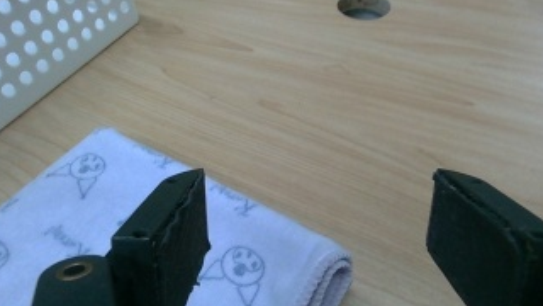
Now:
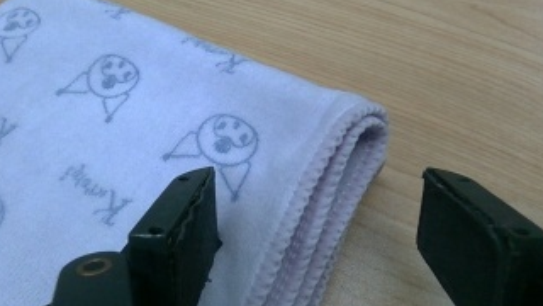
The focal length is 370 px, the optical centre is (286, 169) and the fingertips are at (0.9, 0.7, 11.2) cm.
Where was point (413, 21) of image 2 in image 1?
[376, 160]
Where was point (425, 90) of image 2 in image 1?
[384, 219]
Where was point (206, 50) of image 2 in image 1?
[227, 196]
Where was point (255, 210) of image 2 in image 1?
out of view
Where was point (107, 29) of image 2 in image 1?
[156, 176]
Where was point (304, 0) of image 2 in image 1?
[296, 140]
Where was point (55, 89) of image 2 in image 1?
[116, 221]
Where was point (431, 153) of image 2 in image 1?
[387, 270]
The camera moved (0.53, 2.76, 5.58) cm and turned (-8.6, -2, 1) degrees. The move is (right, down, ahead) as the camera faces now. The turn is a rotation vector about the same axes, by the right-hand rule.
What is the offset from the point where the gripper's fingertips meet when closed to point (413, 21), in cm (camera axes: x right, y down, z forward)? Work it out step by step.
Same point in image 1: (376, 160)
Lens distortion: small
With the camera's turn undone = (376, 160) rotated by (8.6, 2, -1) degrees = (391, 102)
Shift in y = 102 - 21 = 81 px
Pixels from centre = 102 - 169 = -67 px
Depth = (focal length · move down - pixels from centre · move ahead) / shift = (370 · 2.76 - (-67) · 5.58) / 81 = (1021.2 - (-373.86)) / 81 = 1395.06 / 81 = 17.2 cm
Right of the camera = (x - centre x) · depth / focal length = (413 - 286) · 17.2 / 370 = 5.9 cm
Down from the camera = (y - centre y) · depth / focal length = (21 - 169) · 17.2 / 370 = -6.9 cm
Offset = (right, down, depth) - fingertips = (5.9, -6.9, 17.2) - (0.9, 0.7, 11.2) = (5.0, -7.6, 6.0) cm
Would closing now pinch that exact spot? no
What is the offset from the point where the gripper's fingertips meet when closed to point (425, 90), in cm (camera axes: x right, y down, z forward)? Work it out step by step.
Same point in image 1: (384, 219)
Lens distortion: small
With the camera's turn undone = (384, 219) rotated by (8.6, 2, -1) degrees = (397, 162)
Shift in y = 162 - 90 = 72 px
Pixels from centre = 162 - 169 = -7 px
Depth = (focal length · move down - pixels from centre · move ahead) / shift = (370 · 2.76 - (-7) · 5.58) / 72 = (1021.2 - (-39.06)) / 72 = 1060.26 / 72 = 14.7 cm
Right of the camera = (x - centre x) · depth / focal length = (425 - 286) · 14.7 / 370 = 5.5 cm
Down from the camera = (y - centre y) · depth / focal length = (90 - 169) · 14.7 / 370 = -3.1 cm
Offset = (right, down, depth) - fingertips = (5.5, -3.1, 14.7) - (0.9, 0.7, 11.2) = (4.6, -3.8, 3.5) cm
Would closing now pinch that exact spot? no
